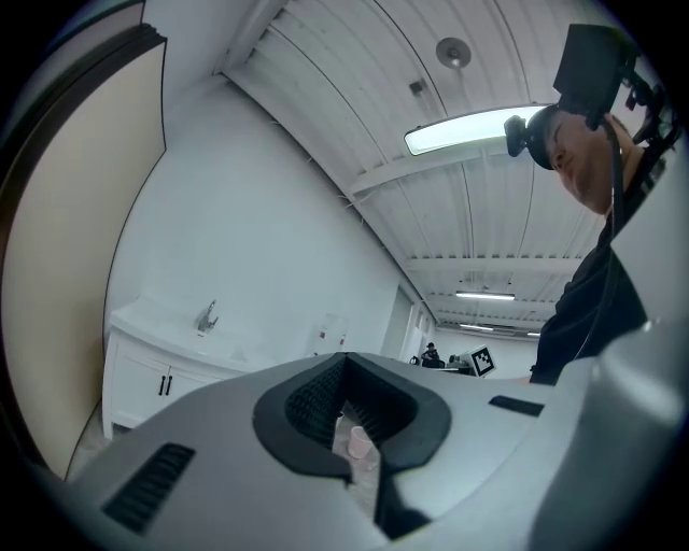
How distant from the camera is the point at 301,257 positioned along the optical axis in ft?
5.527

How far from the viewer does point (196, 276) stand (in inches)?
38.27

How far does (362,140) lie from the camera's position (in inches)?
55.88

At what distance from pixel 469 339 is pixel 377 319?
3.894 meters

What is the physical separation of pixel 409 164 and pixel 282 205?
4.348 ft

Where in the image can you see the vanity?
(162,366)

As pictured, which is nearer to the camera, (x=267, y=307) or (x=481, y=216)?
(x=267, y=307)

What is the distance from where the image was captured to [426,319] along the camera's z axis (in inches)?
187.66

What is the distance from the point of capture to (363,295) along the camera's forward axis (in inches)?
97.74

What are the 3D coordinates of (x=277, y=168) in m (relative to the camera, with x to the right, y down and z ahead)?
(-0.691, -1.092, 1.413)

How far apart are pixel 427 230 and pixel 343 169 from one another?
1.518 m

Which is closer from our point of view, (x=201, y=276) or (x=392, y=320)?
(x=201, y=276)

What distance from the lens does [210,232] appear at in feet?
3.403

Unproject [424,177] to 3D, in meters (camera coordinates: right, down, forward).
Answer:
(0.891, -1.099, 1.548)

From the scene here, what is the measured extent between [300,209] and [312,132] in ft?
2.901

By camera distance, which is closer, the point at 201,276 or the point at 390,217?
the point at 201,276

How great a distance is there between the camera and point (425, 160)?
1.235 metres

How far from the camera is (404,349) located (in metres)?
3.992
